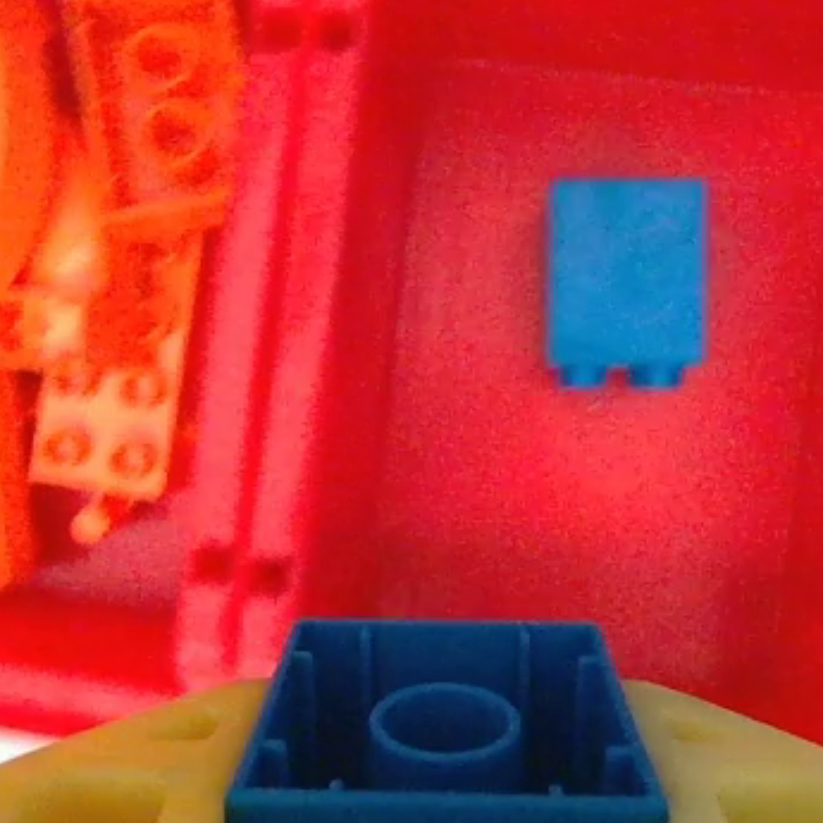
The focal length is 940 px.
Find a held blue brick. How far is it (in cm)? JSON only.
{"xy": [449, 769], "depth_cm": 7.6}
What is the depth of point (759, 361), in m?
0.218
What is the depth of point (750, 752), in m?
0.077
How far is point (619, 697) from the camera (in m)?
0.079
